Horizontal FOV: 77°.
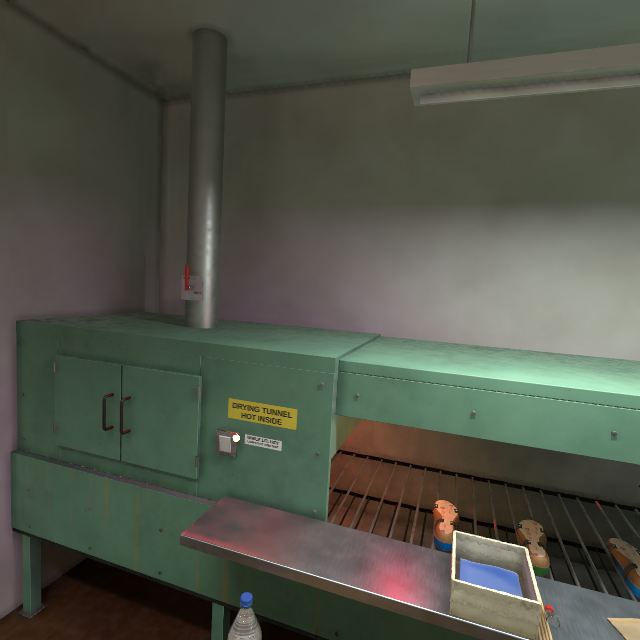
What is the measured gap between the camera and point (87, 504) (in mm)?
1633

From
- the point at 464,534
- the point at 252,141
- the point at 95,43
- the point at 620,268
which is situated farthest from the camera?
the point at 252,141

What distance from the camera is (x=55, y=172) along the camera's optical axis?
1853mm

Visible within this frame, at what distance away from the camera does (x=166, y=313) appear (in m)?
2.547

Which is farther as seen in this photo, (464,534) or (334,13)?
(334,13)

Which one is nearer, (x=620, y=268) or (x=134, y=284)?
(x=620, y=268)

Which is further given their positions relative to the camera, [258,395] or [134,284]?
[134,284]

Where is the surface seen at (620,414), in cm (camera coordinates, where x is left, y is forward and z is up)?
(-79.2, 106.7, -24.9)

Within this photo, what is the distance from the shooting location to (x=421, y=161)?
1986 millimetres

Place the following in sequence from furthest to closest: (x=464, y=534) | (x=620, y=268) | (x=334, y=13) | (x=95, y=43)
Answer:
(x=95, y=43), (x=620, y=268), (x=334, y=13), (x=464, y=534)

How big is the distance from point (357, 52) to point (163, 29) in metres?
0.848

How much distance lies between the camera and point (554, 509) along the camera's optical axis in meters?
1.785

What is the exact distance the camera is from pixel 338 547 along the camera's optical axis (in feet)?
3.915

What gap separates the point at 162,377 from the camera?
148.3cm

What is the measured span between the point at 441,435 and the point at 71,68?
2.445m

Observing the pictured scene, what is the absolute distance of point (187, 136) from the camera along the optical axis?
241.2cm

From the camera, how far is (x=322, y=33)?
1.704 m

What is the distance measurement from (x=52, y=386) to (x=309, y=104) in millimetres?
1838

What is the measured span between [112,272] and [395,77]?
5.854 feet

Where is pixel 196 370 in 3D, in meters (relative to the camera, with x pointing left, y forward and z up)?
(0.444, 1.453, -0.181)

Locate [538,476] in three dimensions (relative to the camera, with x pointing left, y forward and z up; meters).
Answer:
(-0.971, 1.797, -0.695)

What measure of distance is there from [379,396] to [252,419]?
0.447 meters

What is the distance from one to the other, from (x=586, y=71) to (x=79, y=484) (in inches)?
81.69
